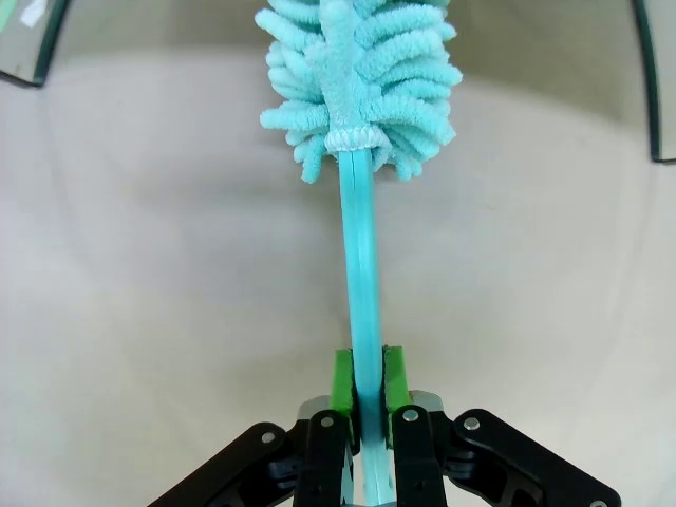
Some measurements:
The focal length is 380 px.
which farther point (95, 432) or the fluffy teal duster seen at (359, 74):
point (95, 432)
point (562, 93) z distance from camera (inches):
7.2
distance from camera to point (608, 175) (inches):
7.5
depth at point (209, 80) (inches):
6.8
